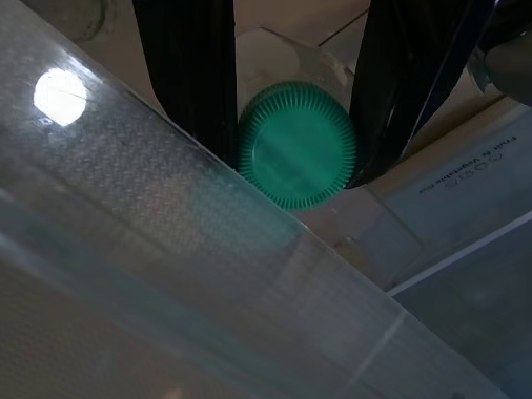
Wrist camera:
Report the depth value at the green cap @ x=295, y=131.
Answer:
Along the camera's viewing axis, the green cap @ x=295, y=131 is 84 mm out.
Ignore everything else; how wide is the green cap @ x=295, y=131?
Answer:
The true width of the green cap @ x=295, y=131 is 24 mm.
